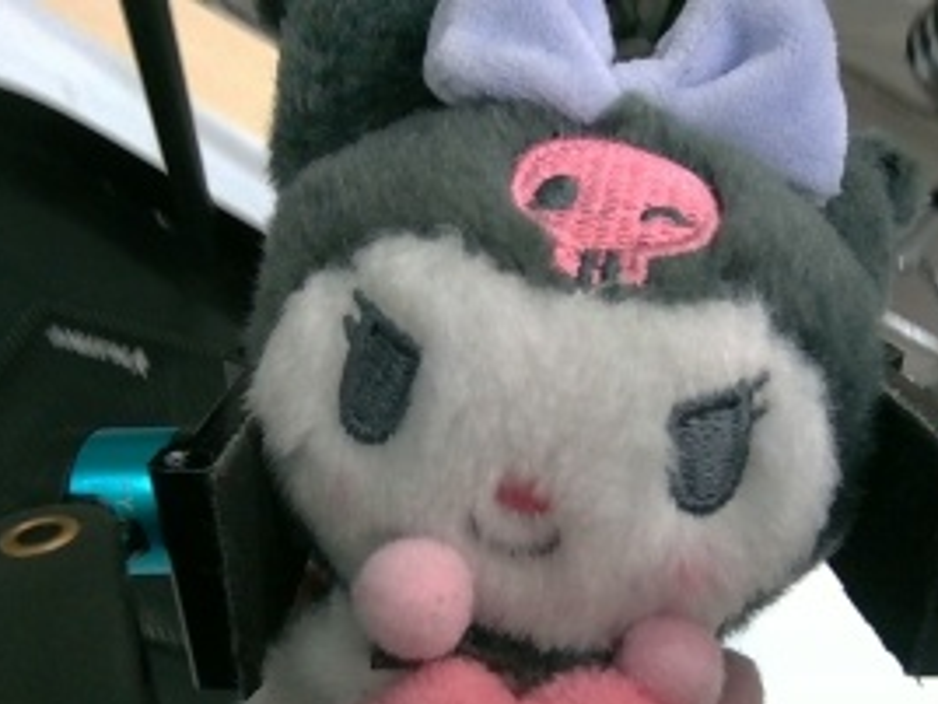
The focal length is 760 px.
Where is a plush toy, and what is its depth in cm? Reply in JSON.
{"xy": [561, 348], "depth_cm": 7.3}
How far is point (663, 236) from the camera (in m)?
0.077
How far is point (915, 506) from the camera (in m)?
0.084
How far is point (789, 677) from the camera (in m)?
0.253
